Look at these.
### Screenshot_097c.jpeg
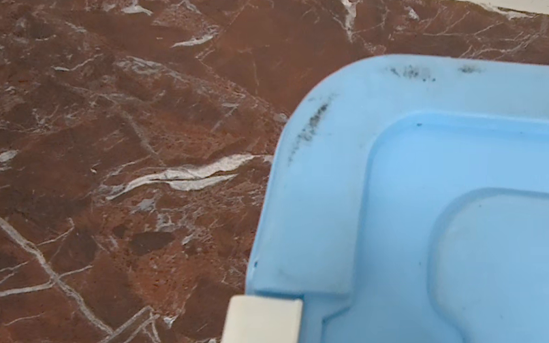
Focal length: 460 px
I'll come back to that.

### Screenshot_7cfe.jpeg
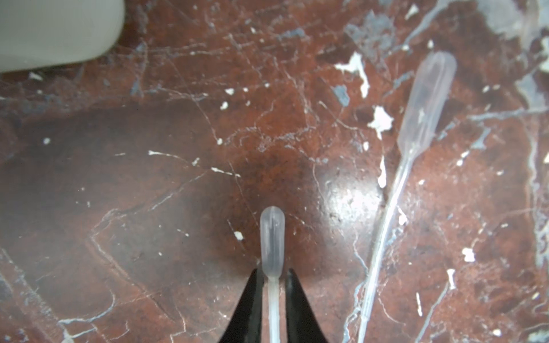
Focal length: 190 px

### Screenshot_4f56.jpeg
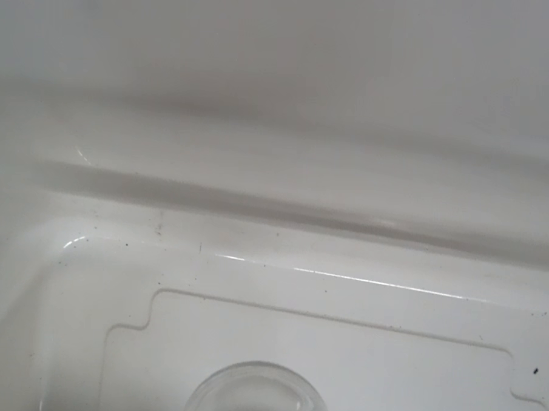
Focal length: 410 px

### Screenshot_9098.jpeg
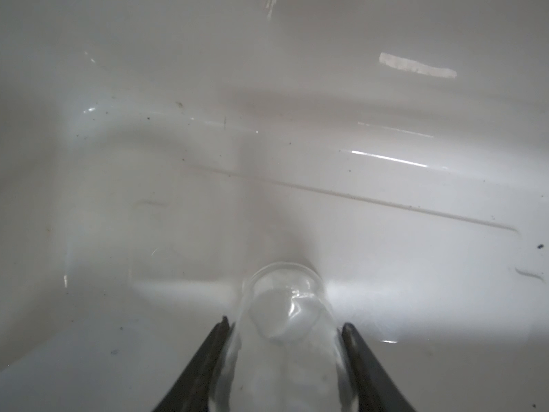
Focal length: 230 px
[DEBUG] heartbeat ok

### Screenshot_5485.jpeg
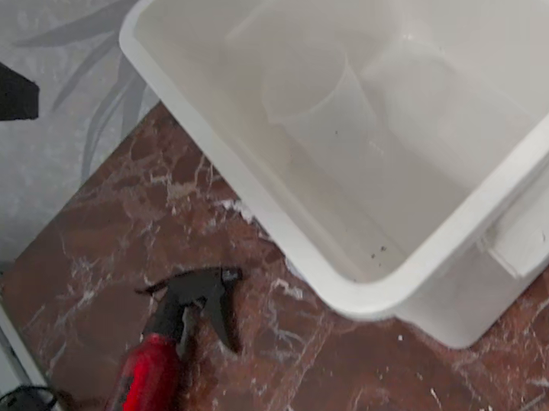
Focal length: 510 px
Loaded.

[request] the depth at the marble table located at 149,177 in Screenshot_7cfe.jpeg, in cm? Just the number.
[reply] 9.2
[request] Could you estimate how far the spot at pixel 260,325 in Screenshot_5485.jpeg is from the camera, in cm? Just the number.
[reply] 47.1
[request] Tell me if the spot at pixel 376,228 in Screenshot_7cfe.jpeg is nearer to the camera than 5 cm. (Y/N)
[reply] N
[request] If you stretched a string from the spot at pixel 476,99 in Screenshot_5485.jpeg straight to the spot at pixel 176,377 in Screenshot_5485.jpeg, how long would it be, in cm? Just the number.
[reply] 34.8
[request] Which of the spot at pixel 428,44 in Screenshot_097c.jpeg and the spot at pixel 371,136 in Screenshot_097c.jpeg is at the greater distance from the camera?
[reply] spot at pixel 428,44 in Screenshot_097c.jpeg
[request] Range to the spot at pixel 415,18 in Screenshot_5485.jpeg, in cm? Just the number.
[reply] 50.6
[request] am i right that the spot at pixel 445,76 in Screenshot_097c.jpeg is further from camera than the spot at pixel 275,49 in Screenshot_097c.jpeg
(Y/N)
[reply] N
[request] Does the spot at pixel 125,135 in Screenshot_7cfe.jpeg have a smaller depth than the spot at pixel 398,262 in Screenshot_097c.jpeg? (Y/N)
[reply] Y
